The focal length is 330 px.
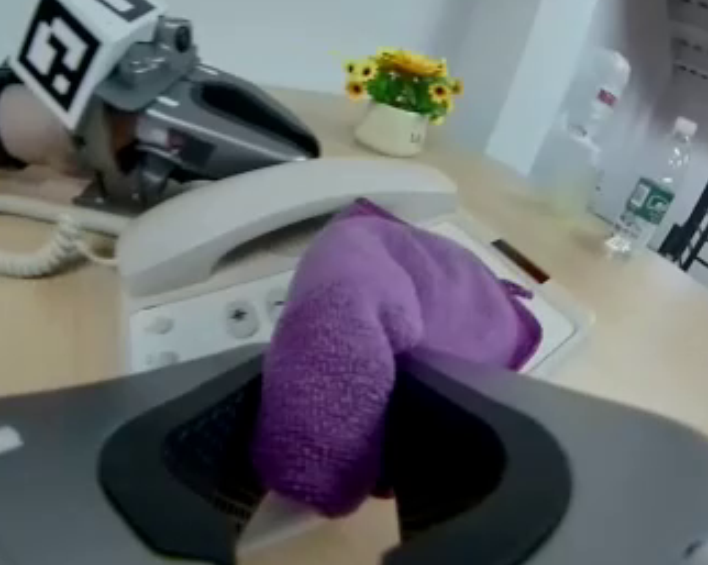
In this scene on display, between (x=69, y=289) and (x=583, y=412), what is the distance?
0.23 metres

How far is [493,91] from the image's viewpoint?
3.138ft

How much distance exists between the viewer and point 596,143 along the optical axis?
5.027ft

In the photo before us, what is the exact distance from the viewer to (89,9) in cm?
9.7

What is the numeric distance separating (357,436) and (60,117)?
0.21m

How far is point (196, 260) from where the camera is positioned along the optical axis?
14.6 centimetres

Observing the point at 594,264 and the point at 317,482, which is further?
the point at 594,264

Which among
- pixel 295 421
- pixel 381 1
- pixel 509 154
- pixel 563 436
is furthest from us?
pixel 509 154

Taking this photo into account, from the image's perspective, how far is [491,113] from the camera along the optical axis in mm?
993

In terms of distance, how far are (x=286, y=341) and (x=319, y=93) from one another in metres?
0.88

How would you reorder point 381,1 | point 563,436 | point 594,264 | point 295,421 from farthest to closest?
point 381,1
point 594,264
point 295,421
point 563,436

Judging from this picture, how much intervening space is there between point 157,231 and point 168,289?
0.03 meters

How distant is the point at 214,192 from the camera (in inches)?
6.09

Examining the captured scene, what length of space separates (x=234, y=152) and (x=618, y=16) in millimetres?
3145

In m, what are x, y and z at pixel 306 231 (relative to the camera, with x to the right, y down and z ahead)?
(-0.027, -0.028, 0.184)

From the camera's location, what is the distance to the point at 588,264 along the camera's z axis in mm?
397

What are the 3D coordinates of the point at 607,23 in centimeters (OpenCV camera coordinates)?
(191.1, -172.9, 156.4)

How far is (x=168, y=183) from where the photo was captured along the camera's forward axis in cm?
23.7

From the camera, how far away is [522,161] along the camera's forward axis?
125.5cm

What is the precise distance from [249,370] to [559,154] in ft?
6.00

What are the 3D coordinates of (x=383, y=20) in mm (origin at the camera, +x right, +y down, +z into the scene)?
(96, -762, 774)

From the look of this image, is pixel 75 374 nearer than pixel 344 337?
No

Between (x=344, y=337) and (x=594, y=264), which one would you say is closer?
(x=344, y=337)
